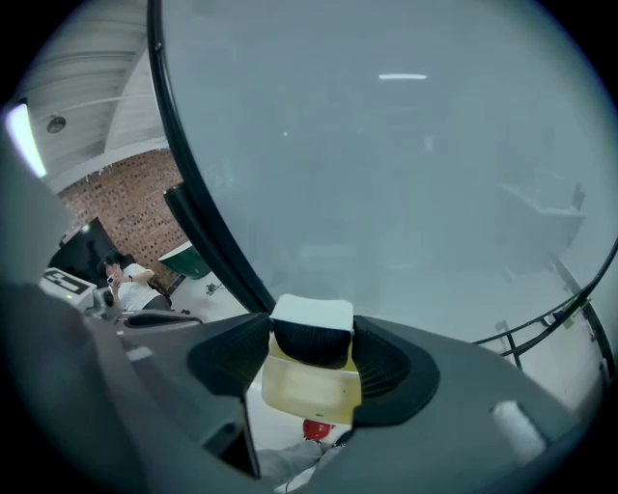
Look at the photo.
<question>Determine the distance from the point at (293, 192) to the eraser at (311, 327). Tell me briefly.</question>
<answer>~83 millimetres</answer>
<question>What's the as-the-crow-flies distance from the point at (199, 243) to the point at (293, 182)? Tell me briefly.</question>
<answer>Straight line: 88 millimetres.</answer>
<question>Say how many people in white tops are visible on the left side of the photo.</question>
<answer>There is one person in a white top on the left.</answer>
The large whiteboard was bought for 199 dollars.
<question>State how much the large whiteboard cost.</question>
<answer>The large whiteboard cost 199 dollars.</answer>
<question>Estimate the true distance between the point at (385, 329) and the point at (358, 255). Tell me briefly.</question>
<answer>It comes to 49 millimetres.</answer>
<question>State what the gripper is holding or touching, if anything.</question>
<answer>The gripper is holding a block-like object with a white top, a dark middle and a pale yellow lower part.</answer>
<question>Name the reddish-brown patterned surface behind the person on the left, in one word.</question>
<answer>Wall</answer>
